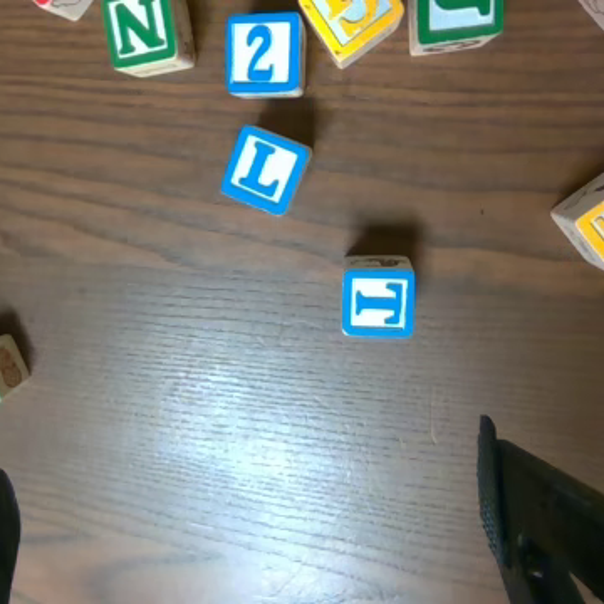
To end up at the cube at [378, 275], should the blue block at [270, 158] be nudged left or right?
Answer: Right.
Does the blue block at [270, 158] need to move down or up in the image so that it reaches the cube at [378, 275]?
Answer: Down.
In the direction the gripper is pointing, would moving 10 centimetres leave the fingertips short of the blue block at [270, 158]?
Answer: Yes.
